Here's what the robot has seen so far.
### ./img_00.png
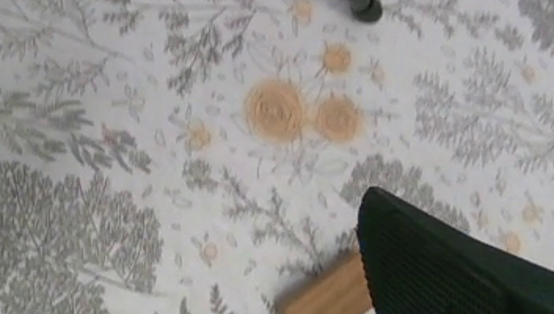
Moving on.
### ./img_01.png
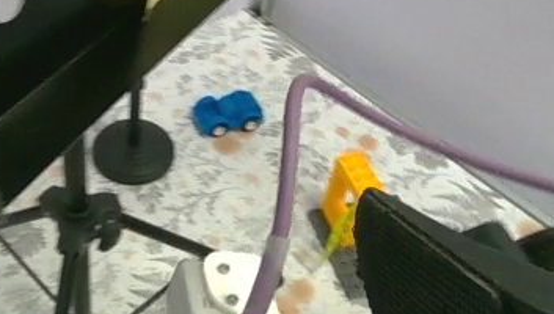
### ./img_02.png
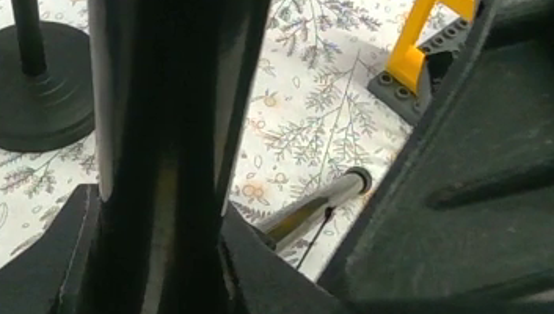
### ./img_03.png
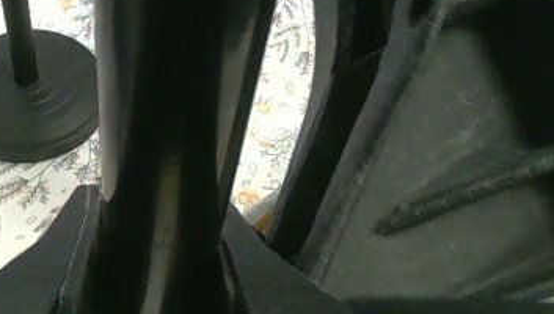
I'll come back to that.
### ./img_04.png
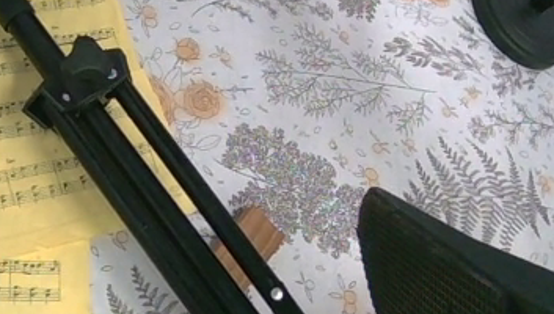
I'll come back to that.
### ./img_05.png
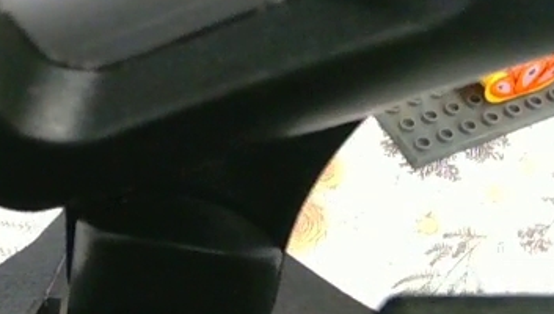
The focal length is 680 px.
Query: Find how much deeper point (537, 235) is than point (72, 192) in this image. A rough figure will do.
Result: by 34 centimeters
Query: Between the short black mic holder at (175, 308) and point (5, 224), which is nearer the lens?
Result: Should be the short black mic holder at (175, 308).
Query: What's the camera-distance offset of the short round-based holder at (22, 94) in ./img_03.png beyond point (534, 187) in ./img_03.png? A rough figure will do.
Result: Something like 29 centimeters.
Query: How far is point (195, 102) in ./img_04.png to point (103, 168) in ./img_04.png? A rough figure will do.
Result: Roughly 13 centimeters in a straight line.
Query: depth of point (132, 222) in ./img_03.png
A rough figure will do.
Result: 9 centimeters or so.
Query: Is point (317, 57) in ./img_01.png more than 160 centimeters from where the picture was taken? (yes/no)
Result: no
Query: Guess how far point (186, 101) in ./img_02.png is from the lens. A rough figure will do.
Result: Roughly 7 centimeters.
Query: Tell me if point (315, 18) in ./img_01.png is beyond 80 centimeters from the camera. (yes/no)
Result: yes
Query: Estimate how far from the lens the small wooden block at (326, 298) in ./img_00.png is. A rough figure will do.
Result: I'd estimate 39 centimeters.
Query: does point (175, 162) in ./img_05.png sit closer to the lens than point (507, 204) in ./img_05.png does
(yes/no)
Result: yes
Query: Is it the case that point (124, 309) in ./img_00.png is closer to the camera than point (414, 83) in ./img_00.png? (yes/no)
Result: yes
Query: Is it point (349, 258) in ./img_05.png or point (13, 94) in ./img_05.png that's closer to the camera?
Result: Point (13, 94) in ./img_05.png is nearer the lens.
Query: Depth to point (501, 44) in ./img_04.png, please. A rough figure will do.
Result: Approximately 65 centimeters.
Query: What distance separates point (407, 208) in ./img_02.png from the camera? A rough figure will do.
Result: The depth is 14 centimeters.
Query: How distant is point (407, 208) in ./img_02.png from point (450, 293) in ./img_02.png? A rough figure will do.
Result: It comes to 2 centimeters.
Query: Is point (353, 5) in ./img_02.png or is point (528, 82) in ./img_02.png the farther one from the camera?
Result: Point (353, 5) in ./img_02.png is deeper.
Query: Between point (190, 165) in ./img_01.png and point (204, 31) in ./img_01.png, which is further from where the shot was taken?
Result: Point (204, 31) in ./img_01.png sits farther back.
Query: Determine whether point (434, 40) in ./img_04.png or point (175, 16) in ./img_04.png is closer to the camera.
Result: Should be point (175, 16) in ./img_04.png.
